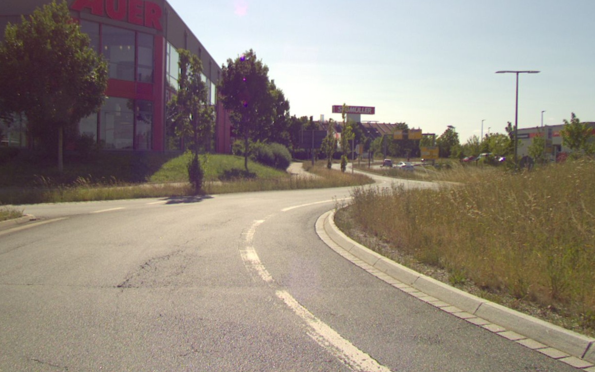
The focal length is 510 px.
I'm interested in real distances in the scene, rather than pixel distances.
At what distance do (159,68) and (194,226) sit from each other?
26414 millimetres

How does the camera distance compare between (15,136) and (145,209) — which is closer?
(145,209)

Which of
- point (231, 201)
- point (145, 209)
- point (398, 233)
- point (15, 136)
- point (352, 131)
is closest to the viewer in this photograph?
point (398, 233)

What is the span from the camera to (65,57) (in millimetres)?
22644

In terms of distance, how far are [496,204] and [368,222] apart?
2.90 metres

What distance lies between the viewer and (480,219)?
969cm

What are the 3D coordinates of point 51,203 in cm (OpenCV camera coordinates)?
(-869, 64, 1718)

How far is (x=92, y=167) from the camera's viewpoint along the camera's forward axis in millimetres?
26336

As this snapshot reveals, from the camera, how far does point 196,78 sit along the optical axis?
21.3m

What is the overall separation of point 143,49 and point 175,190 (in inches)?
679

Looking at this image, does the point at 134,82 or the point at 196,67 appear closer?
the point at 196,67

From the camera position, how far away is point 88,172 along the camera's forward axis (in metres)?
25.2

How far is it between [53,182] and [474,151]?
222ft

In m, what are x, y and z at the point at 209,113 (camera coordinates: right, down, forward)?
(-3.81, -3.01, 21.47)

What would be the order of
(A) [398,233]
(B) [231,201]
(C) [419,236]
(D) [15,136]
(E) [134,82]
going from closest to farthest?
(C) [419,236]
(A) [398,233]
(B) [231,201]
(D) [15,136]
(E) [134,82]

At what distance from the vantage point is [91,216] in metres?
13.0

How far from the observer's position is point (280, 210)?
1398 centimetres

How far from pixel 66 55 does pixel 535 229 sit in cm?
2090

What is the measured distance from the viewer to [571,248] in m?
7.06

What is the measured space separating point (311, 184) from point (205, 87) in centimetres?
821

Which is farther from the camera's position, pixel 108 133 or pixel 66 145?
pixel 108 133

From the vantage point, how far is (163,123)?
116 ft

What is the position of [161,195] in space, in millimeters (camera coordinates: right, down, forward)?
(-5322, 366, 19430)
